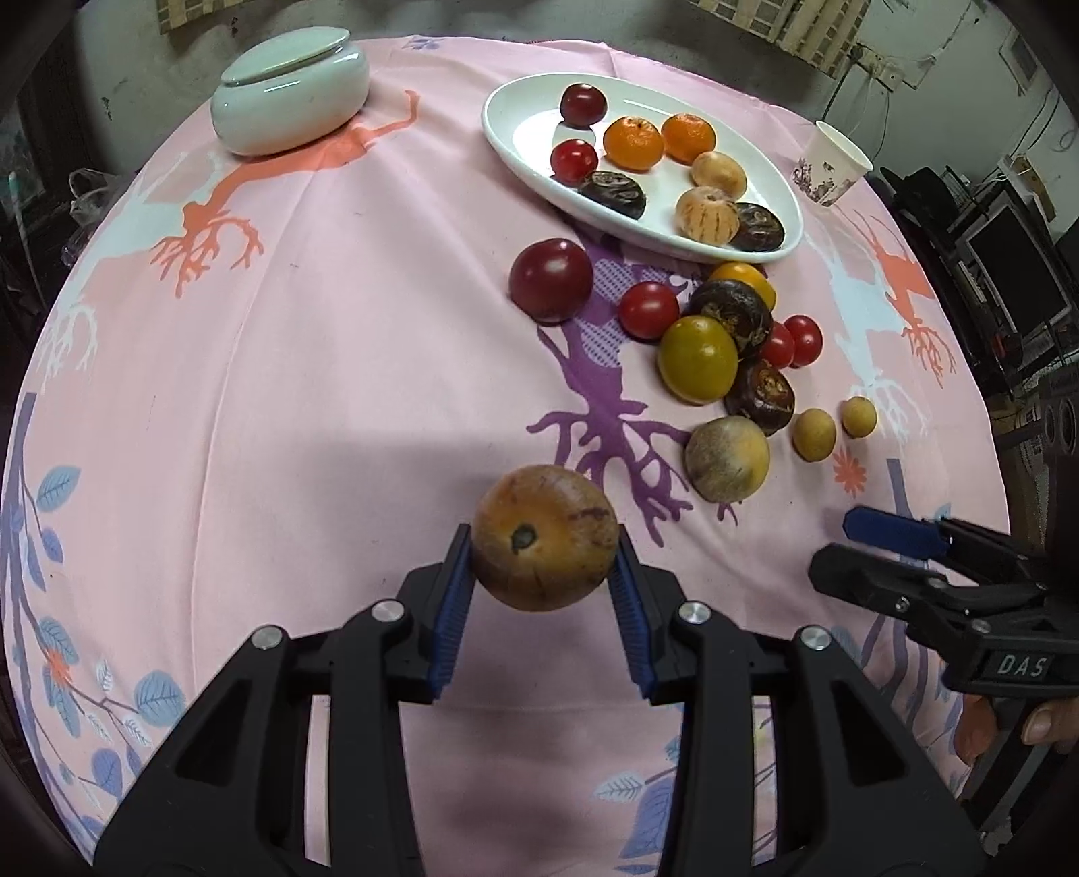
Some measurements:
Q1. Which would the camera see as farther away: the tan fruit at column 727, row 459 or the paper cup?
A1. The paper cup is more distant.

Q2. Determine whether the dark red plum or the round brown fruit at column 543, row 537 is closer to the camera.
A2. The round brown fruit sits closer.

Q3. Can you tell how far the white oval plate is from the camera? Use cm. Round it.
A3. Somewhere near 25cm.

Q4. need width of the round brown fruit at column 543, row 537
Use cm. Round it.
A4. Something like 4cm.

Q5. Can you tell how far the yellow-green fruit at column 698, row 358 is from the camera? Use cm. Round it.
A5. Its depth is about 17cm.

